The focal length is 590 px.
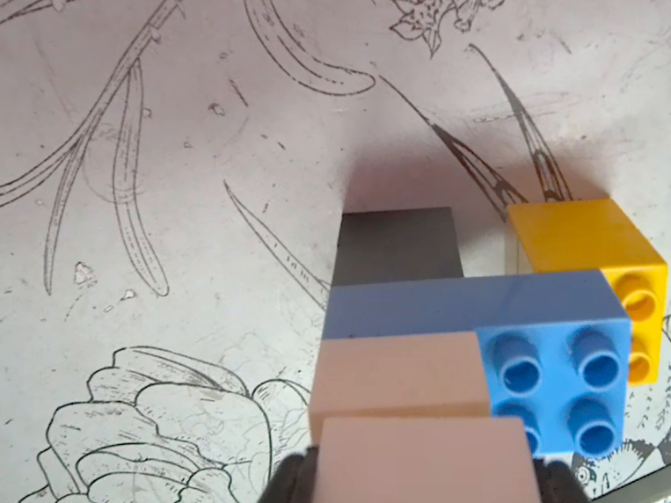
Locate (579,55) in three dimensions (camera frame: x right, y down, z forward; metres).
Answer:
(0.066, -0.050, 0.147)

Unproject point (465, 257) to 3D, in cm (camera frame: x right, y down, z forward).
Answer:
(4.0, 0.1, 17.6)

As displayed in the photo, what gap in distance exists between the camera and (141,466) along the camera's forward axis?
0.721ft

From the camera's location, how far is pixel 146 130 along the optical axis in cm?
16.9

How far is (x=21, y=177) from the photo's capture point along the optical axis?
0.178 m

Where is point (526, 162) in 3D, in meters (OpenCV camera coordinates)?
(0.055, -0.024, 0.162)

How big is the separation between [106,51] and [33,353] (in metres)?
0.093

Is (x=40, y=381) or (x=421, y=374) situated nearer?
(x=421, y=374)

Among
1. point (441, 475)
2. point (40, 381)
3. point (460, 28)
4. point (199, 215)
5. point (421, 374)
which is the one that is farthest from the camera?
point (40, 381)

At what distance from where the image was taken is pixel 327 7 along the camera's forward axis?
14.9 cm

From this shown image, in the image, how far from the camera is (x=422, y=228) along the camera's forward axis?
160mm

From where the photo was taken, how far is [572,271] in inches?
5.25

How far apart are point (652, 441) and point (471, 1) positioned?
153 millimetres

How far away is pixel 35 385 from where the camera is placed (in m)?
0.209

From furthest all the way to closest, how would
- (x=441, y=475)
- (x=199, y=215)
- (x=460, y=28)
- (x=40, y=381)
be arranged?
(x=40, y=381)
(x=199, y=215)
(x=460, y=28)
(x=441, y=475)

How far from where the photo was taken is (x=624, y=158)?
15.8 centimetres

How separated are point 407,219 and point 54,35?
0.102m

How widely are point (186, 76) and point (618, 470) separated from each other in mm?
185

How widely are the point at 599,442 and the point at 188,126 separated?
126 mm

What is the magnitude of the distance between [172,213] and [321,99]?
5.3 centimetres

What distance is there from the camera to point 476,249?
17.5 cm

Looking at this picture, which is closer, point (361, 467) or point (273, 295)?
point (361, 467)
